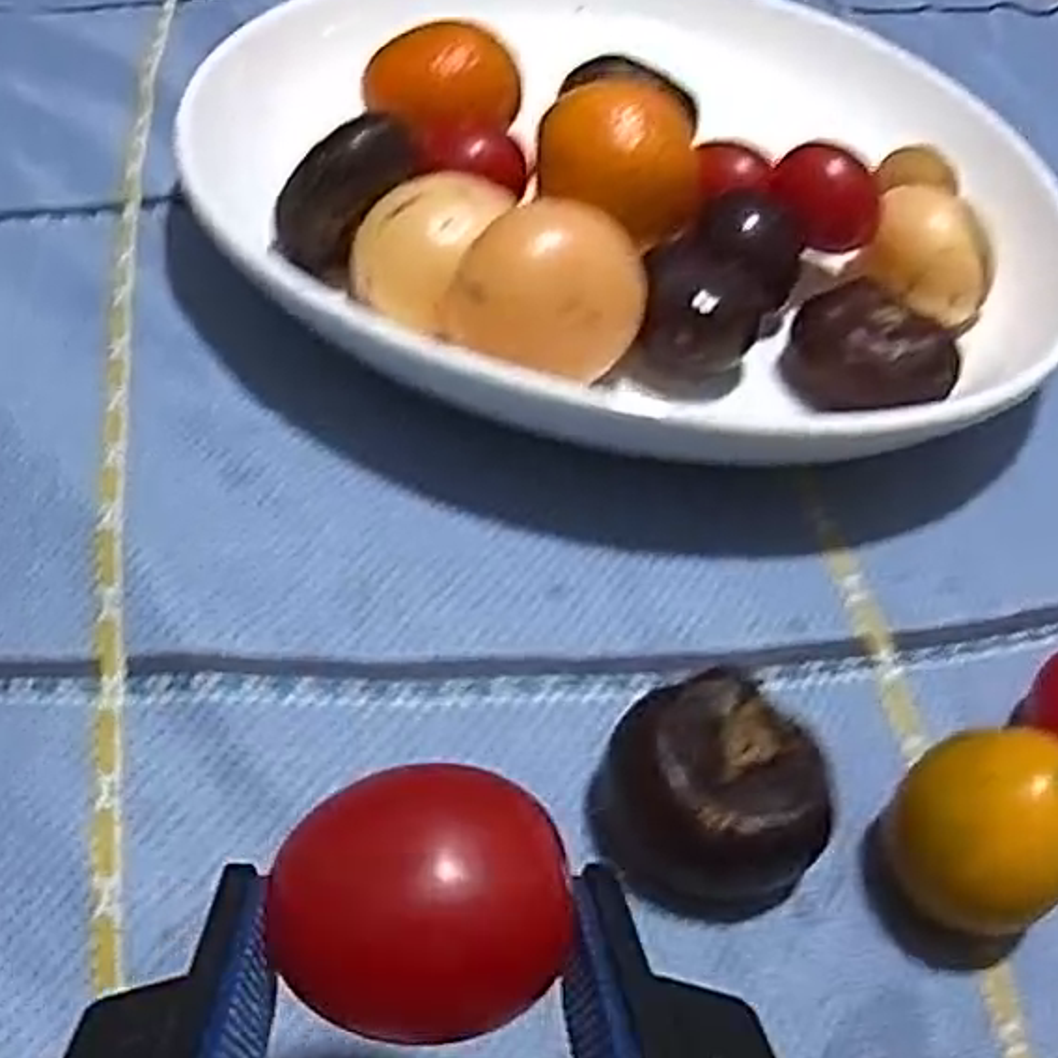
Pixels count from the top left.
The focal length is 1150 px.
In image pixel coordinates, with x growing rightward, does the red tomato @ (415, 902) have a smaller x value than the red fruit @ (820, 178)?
yes

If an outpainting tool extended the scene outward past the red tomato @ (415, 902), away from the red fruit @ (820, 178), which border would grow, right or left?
left

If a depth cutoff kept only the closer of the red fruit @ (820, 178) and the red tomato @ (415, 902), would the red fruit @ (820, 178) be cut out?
yes

